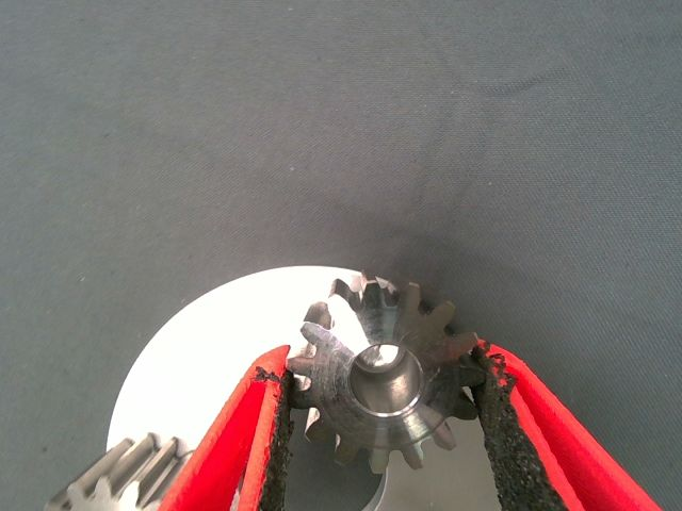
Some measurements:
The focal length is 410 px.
Question: The smaller gear located at (374, 372) or the spot at (390, 483), farther from camera?
Answer: The spot at (390, 483).

Question: What distance is the spot at (116, 285) from the camera at (millimeters)?
Answer: Around 140 mm.

Question: What's the camera's distance to the spot at (594, 191) (millimeters)?
Answer: Around 143 mm.

Question: What's the depth of the spot at (3, 159) in this frame (millimeters)?
Answer: Around 137 mm.

Question: How far back from the lens is the spot at (312, 16) (millimeters)?
Answer: Around 140 mm.

Question: Estimate the real-world distance between the spot at (69, 125) and the smaller gear located at (374, 372). I need it in millimeters.
Answer: Around 132 mm.

